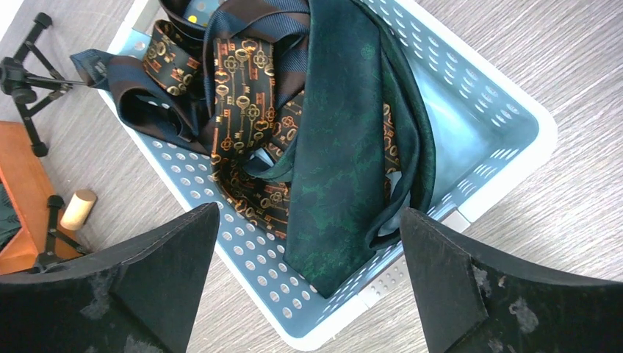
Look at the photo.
the blue basket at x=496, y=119 lateral offset from jaws: Right: 0.126 meters
lateral move to align with the short tripod: Left: 0.332 meters
end effector to the blue basket axial: 0.084 meters
fingertip plane to the short tripod: 0.228 meters
